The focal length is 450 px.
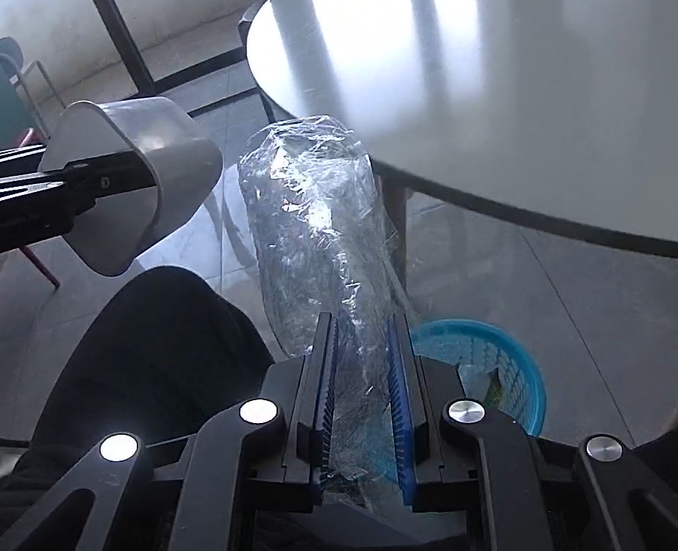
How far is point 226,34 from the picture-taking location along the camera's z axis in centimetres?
226.9

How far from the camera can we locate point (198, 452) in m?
0.073

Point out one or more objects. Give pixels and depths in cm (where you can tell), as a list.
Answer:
- crumpled clear plastic bottle [319,224]
- blue basket [481,363]: 70.1 cm

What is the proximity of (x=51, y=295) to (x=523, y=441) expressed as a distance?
1.633 metres

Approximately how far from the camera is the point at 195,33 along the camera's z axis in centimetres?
247.1

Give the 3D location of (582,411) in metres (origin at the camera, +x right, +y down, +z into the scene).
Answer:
(0.446, 0.268, 0.737)

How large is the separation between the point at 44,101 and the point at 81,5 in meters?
0.709

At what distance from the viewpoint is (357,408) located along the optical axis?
0.125 meters

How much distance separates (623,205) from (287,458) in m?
0.161

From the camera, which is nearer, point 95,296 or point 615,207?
point 615,207

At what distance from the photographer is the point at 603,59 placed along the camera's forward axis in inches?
8.77

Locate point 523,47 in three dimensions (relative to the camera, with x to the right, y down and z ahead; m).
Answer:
(0.120, -0.145, 0.249)

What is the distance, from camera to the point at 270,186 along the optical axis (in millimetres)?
160

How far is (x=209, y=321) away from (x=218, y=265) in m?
0.782

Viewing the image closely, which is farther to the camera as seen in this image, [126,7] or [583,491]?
[126,7]

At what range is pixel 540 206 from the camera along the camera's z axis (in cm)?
17.0

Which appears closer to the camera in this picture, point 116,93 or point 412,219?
point 412,219

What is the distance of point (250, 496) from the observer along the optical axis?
7.5 centimetres
